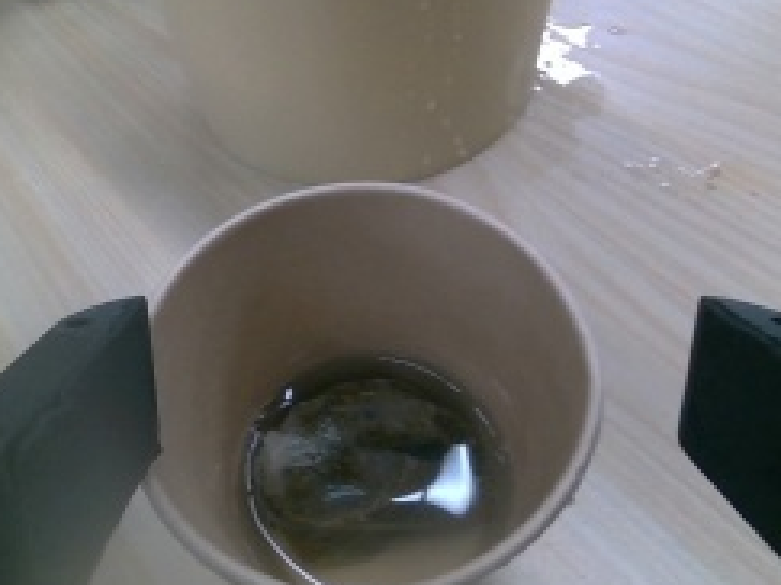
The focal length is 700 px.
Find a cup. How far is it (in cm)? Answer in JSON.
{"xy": [358, 11], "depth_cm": 18.8}
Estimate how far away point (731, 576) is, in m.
0.162
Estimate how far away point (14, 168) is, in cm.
26.9
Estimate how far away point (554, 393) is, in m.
0.122
